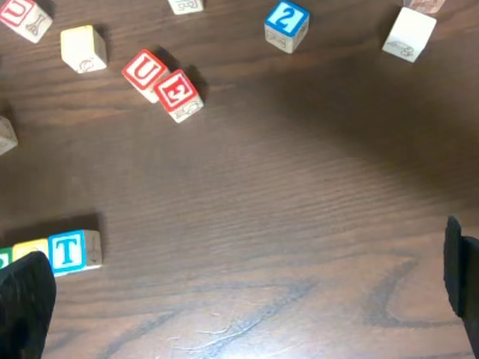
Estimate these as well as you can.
Suppose the picture is mirrored top-to-bottom. Is the pale yellow-faced cube seen at column 83, row 46 then to the left or right of the red-lettered cube seen at column 177, row 93? Format: JSON
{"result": "left"}
On the horizontal interval spanning the centers of the pale yellow-faced cube seen at column 83, row 46 and the red-lettered cube seen at column 177, row 93, which end, right or left, is the red-lettered cube seen at column 177, row 93 at? Format: JSON
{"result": "right"}
